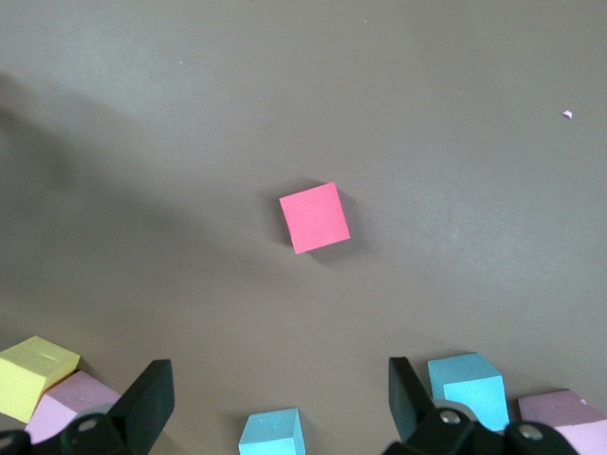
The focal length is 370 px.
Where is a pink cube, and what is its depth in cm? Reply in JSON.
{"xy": [313, 210], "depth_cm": 37.4}
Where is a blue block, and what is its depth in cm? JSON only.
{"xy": [467, 379], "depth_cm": 38.1}
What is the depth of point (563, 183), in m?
0.415
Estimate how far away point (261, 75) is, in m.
0.426
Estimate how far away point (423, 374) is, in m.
0.438
